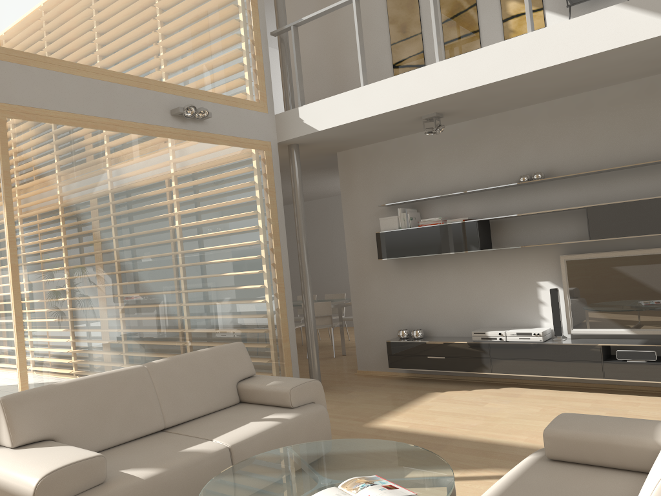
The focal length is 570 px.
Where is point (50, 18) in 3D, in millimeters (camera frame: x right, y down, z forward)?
(-2091, -1711, 4268)

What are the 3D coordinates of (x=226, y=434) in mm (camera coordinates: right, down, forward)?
(-625, 1121, 3434)

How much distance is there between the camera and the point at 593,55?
415 cm

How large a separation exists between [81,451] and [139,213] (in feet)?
7.51

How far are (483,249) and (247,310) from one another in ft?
7.82

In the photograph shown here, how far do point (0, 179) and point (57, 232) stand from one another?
20.2 inches

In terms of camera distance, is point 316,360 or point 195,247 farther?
point 316,360

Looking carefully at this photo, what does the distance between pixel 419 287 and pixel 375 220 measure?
0.95 m

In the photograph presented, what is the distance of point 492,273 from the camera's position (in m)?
5.83

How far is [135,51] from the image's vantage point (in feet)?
15.8

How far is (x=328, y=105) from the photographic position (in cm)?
564

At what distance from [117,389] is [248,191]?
8.72 feet

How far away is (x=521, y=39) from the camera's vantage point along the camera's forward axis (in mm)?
4443

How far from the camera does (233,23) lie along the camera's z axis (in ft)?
18.8

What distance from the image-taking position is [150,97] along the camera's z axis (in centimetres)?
490

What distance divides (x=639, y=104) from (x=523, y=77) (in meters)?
1.20

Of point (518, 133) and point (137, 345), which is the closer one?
point (137, 345)

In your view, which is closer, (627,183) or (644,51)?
(644,51)

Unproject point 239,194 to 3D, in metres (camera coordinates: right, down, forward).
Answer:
(-0.89, -0.52, 5.61)

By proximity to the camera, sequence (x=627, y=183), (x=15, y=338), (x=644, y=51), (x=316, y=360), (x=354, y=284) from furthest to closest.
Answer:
(x=354, y=284) > (x=316, y=360) > (x=627, y=183) > (x=644, y=51) > (x=15, y=338)

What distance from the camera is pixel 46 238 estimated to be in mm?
4103

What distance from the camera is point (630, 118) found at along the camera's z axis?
16.4 feet

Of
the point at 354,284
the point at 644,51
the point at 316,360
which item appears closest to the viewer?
the point at 644,51
